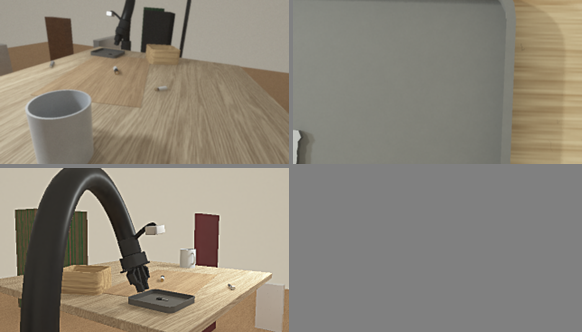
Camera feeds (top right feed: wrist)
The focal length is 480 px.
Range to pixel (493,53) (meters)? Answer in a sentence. The distance between the lens and pixel (493,53) is 0.211 meters.
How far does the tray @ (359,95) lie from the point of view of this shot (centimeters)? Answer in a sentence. The tray @ (359,95) appears at a camera distance of 21.9 centimeters.
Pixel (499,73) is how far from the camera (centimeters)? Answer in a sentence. The camera sees pixel (499,73) at a depth of 21.0 centimeters.
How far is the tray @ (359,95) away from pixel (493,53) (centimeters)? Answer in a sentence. Taking depth into account, the tray @ (359,95) and pixel (493,53) are 6.3 centimeters apart.
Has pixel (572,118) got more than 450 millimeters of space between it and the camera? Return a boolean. false
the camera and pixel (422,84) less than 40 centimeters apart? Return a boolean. true
